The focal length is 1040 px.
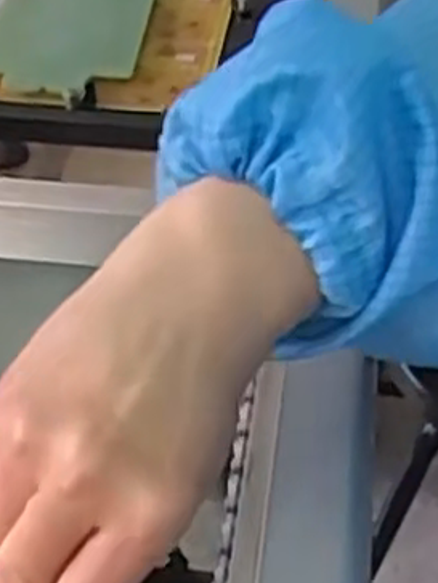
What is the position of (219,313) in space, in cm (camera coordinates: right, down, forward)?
(0.0, 0.7, 31.4)

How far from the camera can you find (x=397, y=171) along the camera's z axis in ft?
1.04

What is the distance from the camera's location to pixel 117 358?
0.30m

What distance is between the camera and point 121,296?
0.31m

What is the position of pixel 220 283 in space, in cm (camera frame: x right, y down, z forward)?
(0.0, -0.2, 31.5)

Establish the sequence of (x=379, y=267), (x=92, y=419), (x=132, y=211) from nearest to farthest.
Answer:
(x=92, y=419) < (x=379, y=267) < (x=132, y=211)

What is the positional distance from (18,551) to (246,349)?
9.1cm

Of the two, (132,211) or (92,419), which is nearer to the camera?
(92,419)

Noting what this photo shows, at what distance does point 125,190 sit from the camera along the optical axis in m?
0.96

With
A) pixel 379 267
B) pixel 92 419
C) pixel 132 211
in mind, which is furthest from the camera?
pixel 132 211

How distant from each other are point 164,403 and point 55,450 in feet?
0.11

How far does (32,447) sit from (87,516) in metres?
0.03

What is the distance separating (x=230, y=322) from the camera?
315 mm

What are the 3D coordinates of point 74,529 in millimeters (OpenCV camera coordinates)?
(-41, 68, 292)

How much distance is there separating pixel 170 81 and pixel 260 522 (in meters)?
0.30

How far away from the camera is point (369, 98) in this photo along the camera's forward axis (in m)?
0.30

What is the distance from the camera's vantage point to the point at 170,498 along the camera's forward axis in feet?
0.92

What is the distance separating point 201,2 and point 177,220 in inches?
15.13

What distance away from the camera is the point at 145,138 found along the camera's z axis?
56.3 centimetres

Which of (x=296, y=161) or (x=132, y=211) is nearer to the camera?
(x=296, y=161)

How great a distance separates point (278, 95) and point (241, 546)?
161mm

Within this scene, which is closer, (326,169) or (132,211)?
(326,169)

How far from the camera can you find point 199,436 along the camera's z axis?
0.29m
